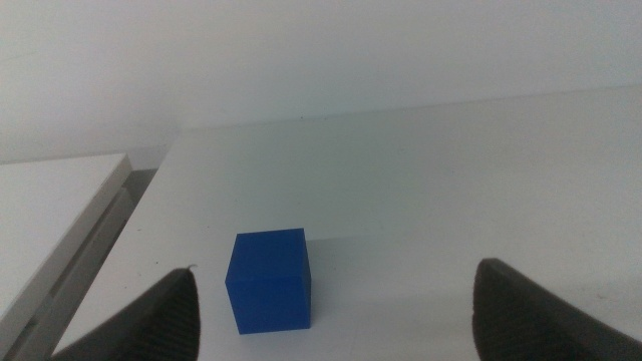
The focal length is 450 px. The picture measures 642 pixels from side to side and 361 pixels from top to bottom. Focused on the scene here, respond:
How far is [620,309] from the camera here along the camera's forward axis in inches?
11.90

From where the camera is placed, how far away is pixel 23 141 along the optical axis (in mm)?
641

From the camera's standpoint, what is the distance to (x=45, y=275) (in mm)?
398

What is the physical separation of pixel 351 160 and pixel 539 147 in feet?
0.67

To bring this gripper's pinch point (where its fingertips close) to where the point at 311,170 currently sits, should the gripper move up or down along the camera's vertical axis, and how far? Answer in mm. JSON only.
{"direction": "up", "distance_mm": 42}

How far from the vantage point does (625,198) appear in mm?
403

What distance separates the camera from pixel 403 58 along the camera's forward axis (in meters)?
0.58

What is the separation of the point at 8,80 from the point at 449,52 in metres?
0.57

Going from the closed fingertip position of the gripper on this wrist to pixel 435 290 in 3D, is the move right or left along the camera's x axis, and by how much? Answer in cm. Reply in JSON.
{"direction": "right", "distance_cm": 8.1}

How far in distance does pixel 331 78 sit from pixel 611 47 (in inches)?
14.08

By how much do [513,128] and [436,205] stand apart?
18.6 cm

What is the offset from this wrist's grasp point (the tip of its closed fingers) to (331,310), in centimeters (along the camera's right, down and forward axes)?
(0.4, 6.2, 20.8)

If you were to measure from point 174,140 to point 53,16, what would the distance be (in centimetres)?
20.5

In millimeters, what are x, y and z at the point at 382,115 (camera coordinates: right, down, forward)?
(83, -87, 606)

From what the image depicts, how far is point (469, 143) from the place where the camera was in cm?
51.9

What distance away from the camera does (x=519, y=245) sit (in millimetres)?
366

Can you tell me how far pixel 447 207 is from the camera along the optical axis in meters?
0.42

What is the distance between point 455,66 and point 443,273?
1.100 ft

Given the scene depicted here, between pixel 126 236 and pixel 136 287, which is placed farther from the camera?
pixel 126 236

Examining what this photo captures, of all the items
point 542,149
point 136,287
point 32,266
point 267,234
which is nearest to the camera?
point 267,234

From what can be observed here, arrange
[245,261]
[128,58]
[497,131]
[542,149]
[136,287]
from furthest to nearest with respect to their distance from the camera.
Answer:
[128,58], [497,131], [542,149], [136,287], [245,261]

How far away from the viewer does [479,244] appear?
0.37m

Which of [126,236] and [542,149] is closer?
[126,236]

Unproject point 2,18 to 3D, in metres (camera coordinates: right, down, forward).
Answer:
(-0.385, -0.197, 0.549)

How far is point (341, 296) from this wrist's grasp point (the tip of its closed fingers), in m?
0.23

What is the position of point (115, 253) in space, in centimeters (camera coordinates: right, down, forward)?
(-18.6, 6.6, 41.4)

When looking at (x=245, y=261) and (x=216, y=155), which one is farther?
(x=216, y=155)
